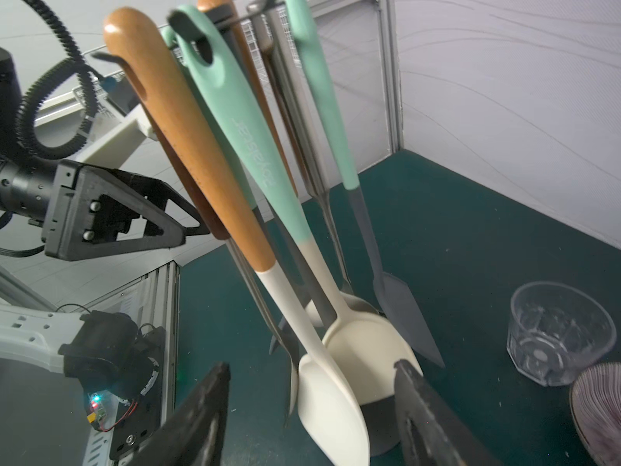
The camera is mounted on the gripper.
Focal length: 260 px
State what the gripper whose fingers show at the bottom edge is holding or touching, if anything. Nothing that can be seen.
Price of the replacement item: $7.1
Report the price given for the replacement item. $7.1
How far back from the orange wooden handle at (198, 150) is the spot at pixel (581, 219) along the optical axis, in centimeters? 34.9 cm behind.
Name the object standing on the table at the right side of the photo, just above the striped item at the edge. It is a clear, empty cup.
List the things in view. Hanging kitchen utensils with wooden and mint green handles, a clear cup, a striped rounded item, robot arm parts, cables, a metal frame and a dark green tabletop are in view.
